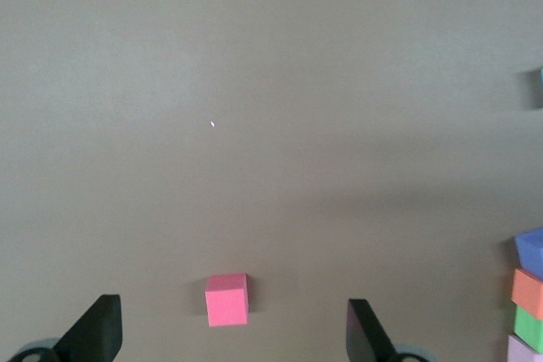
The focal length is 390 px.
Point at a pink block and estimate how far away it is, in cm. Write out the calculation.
Position in the image: (226, 292)
Edge pixels: (225, 275), (228, 324)
Apparent size = √((228 - 225)² + (324 - 275)²) = 49 px
Real size ≈ 7.7 cm
Depth = focal length · real size / apparent size = 390 · 7.7 / 49 = 61.3 cm
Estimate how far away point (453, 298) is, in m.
0.659
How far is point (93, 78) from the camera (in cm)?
59.0
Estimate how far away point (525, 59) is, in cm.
59.3
